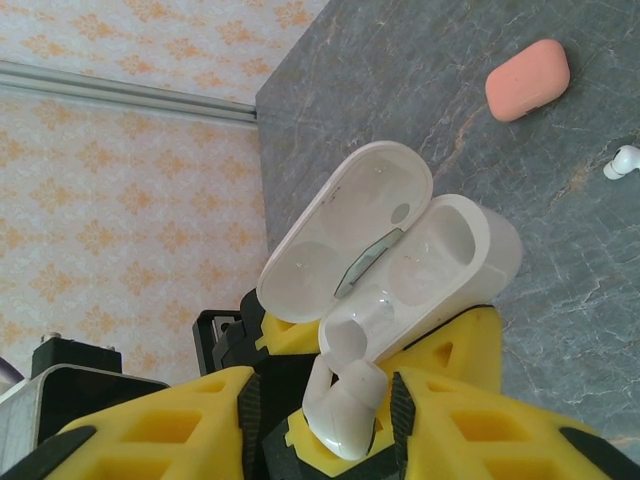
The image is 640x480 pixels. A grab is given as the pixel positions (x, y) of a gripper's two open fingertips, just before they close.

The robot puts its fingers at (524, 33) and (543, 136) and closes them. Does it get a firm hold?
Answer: Yes

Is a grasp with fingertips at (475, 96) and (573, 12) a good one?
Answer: No

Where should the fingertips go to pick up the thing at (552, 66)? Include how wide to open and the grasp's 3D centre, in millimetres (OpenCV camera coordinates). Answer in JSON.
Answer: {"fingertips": [[522, 47], [540, 124]], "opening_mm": 65, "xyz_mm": [159, -116, 297]}

